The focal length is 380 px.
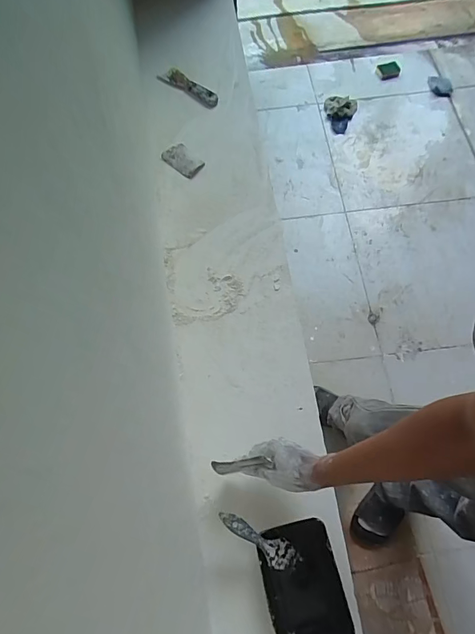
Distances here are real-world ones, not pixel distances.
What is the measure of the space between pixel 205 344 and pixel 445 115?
1.818 meters

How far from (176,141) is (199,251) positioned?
13.20 inches

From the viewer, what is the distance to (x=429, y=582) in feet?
3.678

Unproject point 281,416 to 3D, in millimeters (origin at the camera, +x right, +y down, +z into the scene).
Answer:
(85, 194, 743)

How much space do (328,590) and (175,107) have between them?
111.7 centimetres

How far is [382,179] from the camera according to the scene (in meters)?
1.648

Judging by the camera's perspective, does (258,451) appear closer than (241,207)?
Yes

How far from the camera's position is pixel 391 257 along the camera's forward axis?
1.512 metres

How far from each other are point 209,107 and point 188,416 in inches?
31.37

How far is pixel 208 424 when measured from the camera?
0.739 metres

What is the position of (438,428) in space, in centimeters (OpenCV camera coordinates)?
(22.0, 12.2, 41.9)

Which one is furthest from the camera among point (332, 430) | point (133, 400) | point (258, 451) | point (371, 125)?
point (371, 125)

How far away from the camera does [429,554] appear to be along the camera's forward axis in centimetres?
114.3

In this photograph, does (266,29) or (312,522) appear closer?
(312,522)

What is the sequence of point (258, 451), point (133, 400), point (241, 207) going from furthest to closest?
1. point (241, 207)
2. point (133, 400)
3. point (258, 451)

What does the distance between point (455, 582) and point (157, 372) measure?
110.1cm

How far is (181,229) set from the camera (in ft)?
2.927

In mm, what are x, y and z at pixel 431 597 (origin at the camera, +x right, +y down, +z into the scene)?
(566, 816, 1112)

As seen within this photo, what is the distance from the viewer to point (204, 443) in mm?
726

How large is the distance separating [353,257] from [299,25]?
160.9 centimetres

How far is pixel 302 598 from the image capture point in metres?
0.622

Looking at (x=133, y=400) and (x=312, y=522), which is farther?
(x=133, y=400)

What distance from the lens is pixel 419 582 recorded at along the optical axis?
1.124 m
